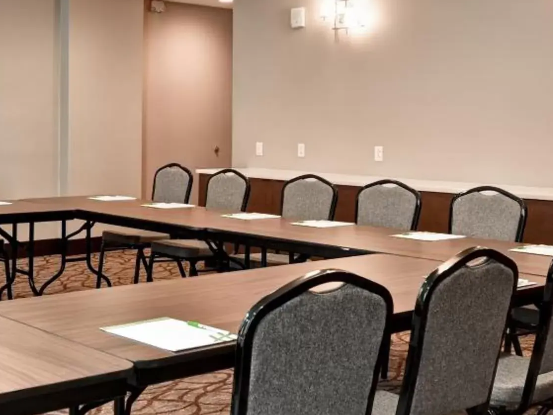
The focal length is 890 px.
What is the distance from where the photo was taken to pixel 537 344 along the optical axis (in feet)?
8.97

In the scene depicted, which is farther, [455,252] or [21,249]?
[21,249]

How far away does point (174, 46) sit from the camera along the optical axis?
989 cm

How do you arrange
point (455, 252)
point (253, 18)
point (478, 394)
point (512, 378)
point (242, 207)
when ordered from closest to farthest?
1. point (478, 394)
2. point (512, 378)
3. point (455, 252)
4. point (242, 207)
5. point (253, 18)

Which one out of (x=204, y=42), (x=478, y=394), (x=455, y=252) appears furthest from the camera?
(x=204, y=42)

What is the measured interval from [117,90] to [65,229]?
252 centimetres

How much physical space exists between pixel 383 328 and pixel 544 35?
483 centimetres

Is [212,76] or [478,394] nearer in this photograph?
[478,394]

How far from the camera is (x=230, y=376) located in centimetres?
461

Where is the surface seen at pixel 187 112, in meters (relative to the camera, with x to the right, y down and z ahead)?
(-1.02, -1.09, 10.09)

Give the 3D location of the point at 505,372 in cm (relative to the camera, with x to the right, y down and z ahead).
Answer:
(73, 53, 301)

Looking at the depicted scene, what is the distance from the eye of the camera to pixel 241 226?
4.81 m

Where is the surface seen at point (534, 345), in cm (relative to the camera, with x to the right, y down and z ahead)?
(75, 40, 277)

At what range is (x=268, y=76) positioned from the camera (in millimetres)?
8050

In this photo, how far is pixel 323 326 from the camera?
1828mm

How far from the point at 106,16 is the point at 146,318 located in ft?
22.1

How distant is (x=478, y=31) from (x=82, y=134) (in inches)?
151

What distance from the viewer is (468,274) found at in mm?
2245

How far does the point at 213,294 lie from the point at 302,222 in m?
2.12

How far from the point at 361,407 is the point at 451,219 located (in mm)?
3139

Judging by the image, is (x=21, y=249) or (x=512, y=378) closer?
(x=512, y=378)

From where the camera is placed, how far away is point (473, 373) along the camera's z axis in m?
2.41

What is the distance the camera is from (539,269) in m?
3.45
